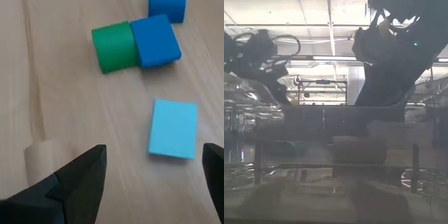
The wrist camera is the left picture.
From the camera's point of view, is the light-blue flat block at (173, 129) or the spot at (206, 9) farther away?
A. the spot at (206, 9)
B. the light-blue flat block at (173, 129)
A. the spot at (206, 9)
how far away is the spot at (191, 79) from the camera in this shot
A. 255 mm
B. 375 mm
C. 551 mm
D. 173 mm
D. 173 mm
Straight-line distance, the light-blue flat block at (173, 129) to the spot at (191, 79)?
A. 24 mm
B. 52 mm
B. 52 mm
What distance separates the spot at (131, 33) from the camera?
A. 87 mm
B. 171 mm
B. 171 mm
